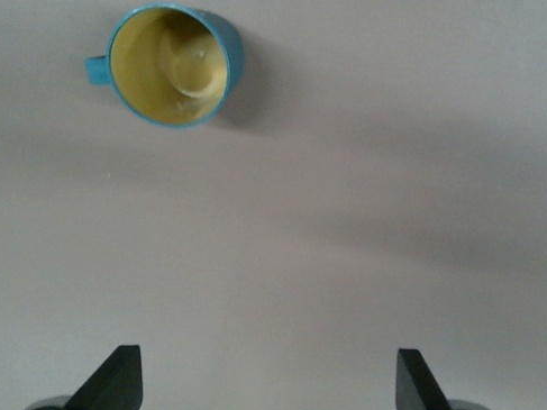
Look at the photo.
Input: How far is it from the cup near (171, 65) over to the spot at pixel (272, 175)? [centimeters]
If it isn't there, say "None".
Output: Approx. 13.2cm
